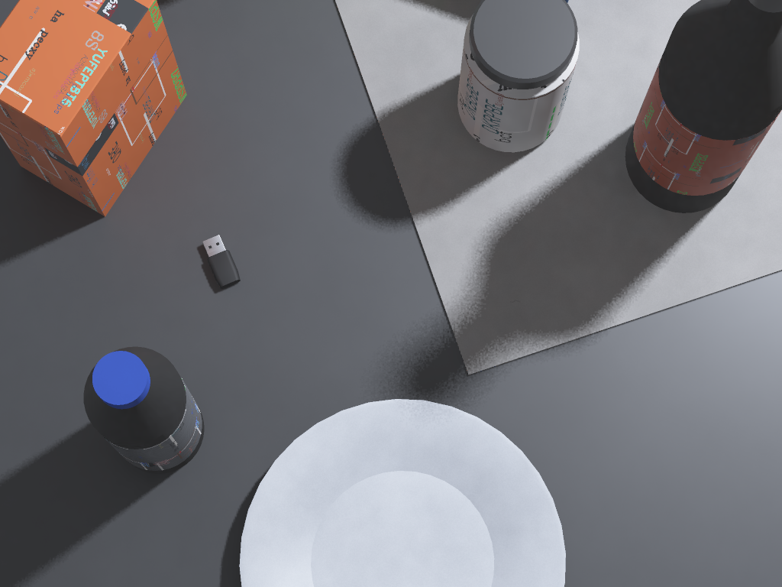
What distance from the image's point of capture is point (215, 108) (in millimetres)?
1190

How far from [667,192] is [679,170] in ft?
0.158

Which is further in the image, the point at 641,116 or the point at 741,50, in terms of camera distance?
the point at 641,116

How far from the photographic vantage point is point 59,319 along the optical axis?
1.156 meters

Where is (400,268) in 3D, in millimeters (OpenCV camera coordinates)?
(6, -16, 1164)

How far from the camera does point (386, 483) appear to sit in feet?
3.697

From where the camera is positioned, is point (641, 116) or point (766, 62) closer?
point (766, 62)

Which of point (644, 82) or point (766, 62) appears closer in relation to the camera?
point (766, 62)

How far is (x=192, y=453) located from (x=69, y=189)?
190mm

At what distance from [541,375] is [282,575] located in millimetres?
209

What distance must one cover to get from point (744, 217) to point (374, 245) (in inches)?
9.62

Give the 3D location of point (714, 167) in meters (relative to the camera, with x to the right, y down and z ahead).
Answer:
(0.195, -0.076, 1.074)

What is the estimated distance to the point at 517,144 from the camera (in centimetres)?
116.0

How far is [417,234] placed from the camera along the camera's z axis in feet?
3.837

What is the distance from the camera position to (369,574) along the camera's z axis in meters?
1.113

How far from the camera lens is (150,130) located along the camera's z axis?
1.159 m

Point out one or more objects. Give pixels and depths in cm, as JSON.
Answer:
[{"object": "plug", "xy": [221, 262], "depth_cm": 115.7}]

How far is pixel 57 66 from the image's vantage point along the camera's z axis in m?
1.022
